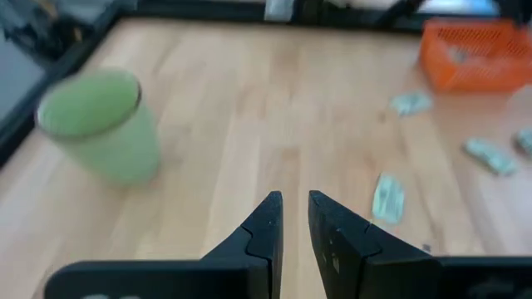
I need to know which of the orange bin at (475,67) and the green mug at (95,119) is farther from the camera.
That's the orange bin.

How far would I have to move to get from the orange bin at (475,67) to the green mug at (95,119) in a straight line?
It comes to 19.0 in.

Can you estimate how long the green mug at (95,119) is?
About 4.4 in, I think.

